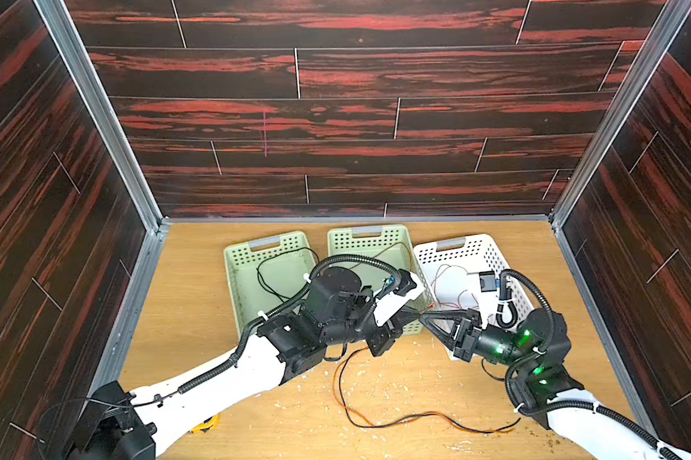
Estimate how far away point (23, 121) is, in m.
0.753
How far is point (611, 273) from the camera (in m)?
1.021
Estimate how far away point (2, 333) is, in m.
0.707
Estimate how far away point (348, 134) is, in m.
1.016
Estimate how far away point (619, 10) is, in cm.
81.4
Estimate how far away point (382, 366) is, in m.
0.947
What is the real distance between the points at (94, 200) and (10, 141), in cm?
25.5
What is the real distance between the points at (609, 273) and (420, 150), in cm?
54.8
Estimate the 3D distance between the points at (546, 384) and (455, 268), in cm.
46.2
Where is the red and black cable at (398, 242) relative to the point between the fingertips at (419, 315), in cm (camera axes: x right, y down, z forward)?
1.7, -14.5, 37.2
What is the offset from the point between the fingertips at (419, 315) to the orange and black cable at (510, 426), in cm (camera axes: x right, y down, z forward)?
20.7, 24.0, 11.1
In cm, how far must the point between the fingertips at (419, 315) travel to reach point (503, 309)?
13.9
